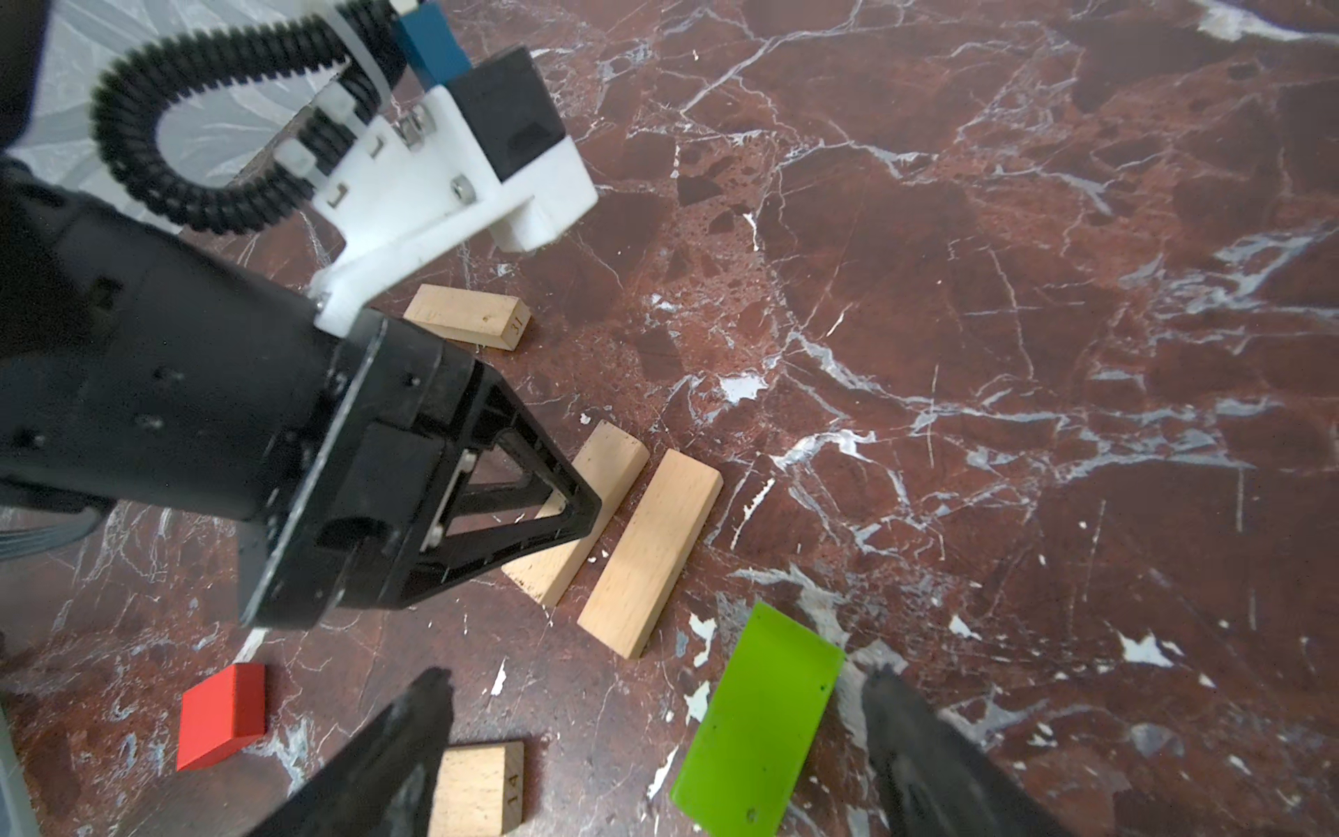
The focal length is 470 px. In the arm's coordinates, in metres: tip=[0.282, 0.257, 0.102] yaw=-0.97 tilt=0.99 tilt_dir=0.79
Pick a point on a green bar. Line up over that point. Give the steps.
Green bar: at (764, 713)
Going straight down, the gripper lands at: (717, 691)
Offset right in the picture ~ 0.019 m
Offset up in the picture ~ -0.006 m
Picture right, in the arm's axes = (cos(yaw), sin(yaw)) = (cos(-0.97), sin(-0.97)) = (0.565, -0.825)
Picture up, in the arm's axes = (-sin(yaw), cos(yaw)) = (0.825, 0.565)
Move = offset right * picture right + offset up * picture up = 0.019 * (0.565, -0.825) + (-0.006) * (0.825, 0.565) = (0.006, -0.019) m
Target = tip + move = (0.282, 0.257) + (0.006, -0.019) = (0.288, 0.238) m
Length of the move = sqrt(0.006**2 + (-0.019)**2) = 0.01992 m
Already lined up (within 0.02 m)? 0.01992 < 0.02, so yes
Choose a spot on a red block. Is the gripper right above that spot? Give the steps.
Red block: at (225, 704)
Going straight down, the gripper lands at: (717, 691)
Offset right in the picture ~ -0.215 m
Offset up in the picture ~ -0.003 m
Picture right, in the arm's axes = (cos(yaw), sin(yaw)) = (cos(-0.97), sin(-0.97)) = (0.565, -0.825)
Picture up, in the arm's axes = (-sin(yaw), cos(yaw)) = (0.825, 0.565)
Move = offset right * picture right + offset up * picture up = -0.215 * (0.565, -0.825) + (-0.003) * (0.825, 0.565) = (-0.124, 0.176) m
Target = tip + move = (0.282, 0.257) + (-0.124, 0.176) = (0.158, 0.433) m
Length of the move = sqrt((-0.124)**2 + 0.176**2) = 0.215 m
Lined up (within 0.02 m)? 0.215 >= 0.02, so no
